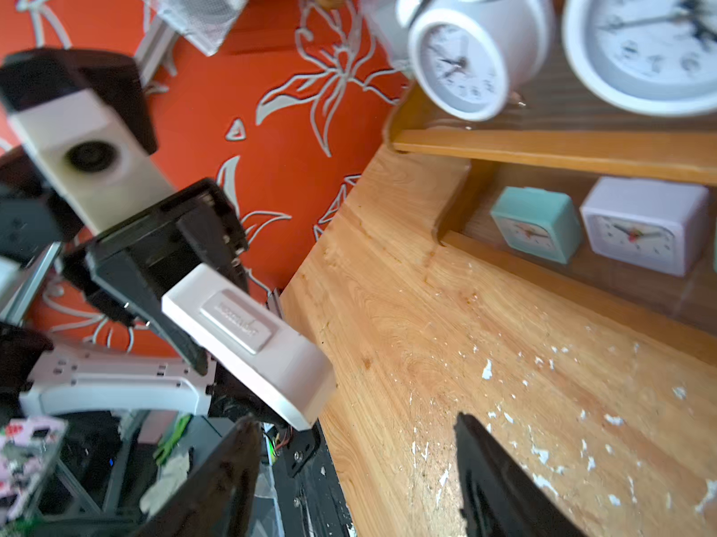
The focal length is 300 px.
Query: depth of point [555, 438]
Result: 25.6 cm
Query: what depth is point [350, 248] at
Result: 60.3 cm
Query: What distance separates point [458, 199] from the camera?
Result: 39.3 cm
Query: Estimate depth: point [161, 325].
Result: 18.0 cm
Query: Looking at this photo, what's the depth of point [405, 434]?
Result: 35.5 cm
